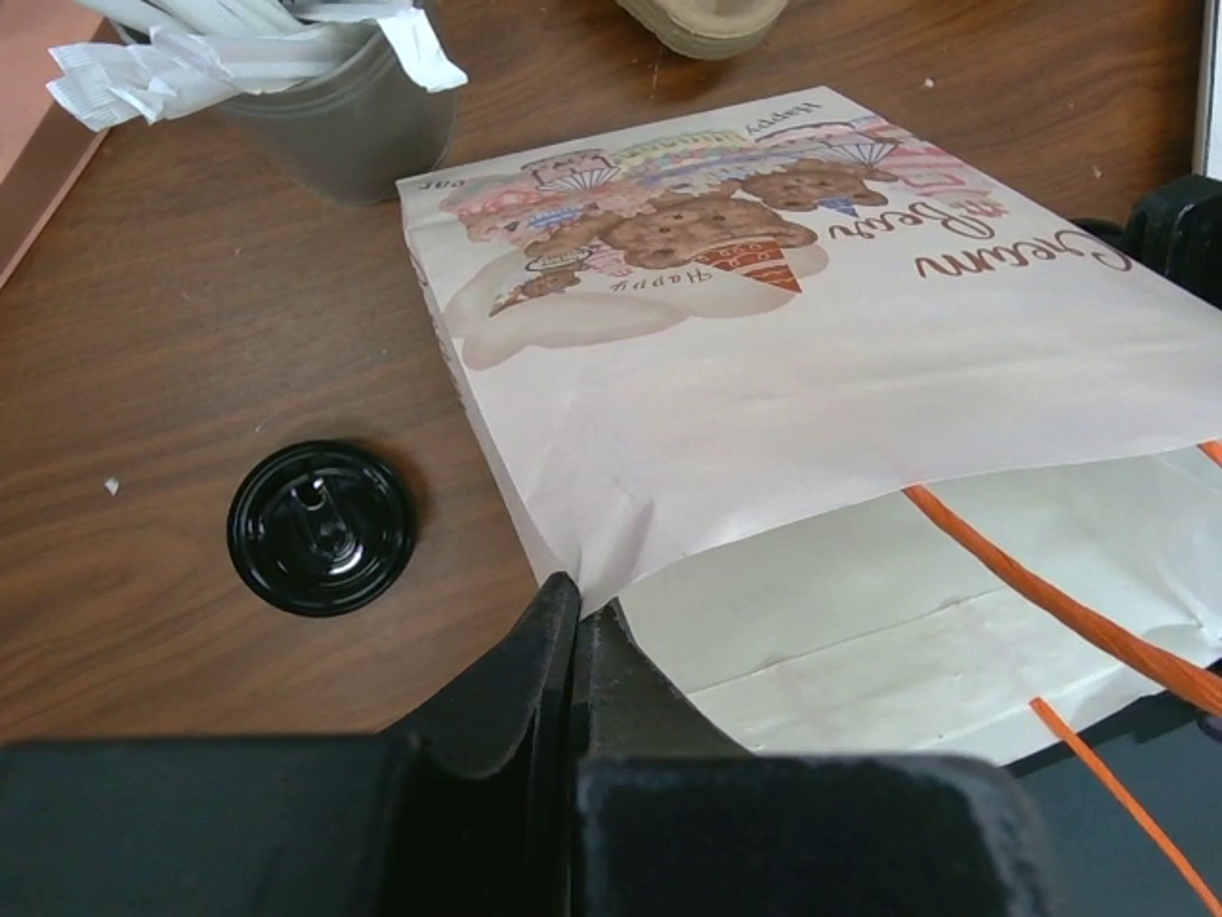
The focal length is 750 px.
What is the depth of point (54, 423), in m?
0.39
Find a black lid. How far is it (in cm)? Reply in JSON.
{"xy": [319, 516], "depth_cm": 38.8}
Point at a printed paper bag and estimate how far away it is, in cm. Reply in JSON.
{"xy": [732, 325], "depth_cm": 18.8}
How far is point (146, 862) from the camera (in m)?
0.03
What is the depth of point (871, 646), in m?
0.23
